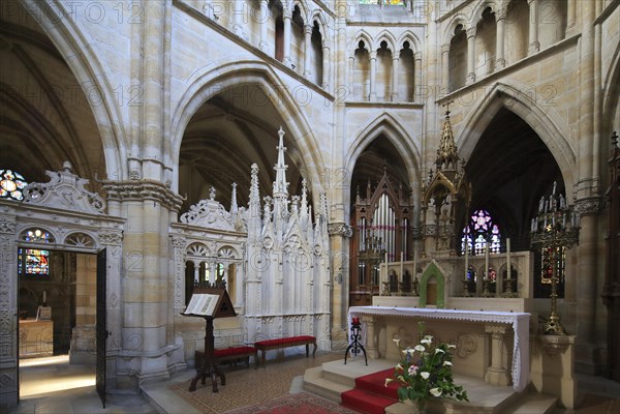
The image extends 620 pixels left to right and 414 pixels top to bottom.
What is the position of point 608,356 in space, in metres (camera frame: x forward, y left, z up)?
(7.80, -6.05, -3.03)

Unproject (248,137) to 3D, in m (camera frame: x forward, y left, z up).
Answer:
(15.08, 2.41, 2.74)

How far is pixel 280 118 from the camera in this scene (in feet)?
40.0

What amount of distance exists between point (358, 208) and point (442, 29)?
6.63 m

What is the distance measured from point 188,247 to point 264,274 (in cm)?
199

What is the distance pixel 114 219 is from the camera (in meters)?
6.88

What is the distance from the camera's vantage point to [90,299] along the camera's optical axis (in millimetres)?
9609

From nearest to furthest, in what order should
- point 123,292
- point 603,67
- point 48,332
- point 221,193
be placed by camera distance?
point 123,292 < point 603,67 < point 48,332 < point 221,193

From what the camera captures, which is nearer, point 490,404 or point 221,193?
point 490,404

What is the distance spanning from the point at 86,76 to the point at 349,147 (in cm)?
802

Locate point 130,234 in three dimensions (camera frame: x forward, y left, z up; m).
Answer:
(7.02, 3.28, -0.50)

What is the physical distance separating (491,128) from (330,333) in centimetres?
964

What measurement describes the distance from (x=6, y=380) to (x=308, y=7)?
11772mm

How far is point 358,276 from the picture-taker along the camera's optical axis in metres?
12.8

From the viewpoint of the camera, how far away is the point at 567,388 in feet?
18.5

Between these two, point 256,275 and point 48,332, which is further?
point 48,332

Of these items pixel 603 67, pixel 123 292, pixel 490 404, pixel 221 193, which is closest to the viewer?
pixel 490 404

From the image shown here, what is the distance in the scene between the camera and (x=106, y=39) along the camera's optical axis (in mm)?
7059

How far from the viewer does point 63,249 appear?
6.37m

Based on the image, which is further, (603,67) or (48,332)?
(48,332)

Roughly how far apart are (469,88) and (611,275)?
664 centimetres

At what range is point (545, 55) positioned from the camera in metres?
10.1

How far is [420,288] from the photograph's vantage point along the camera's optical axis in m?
6.84
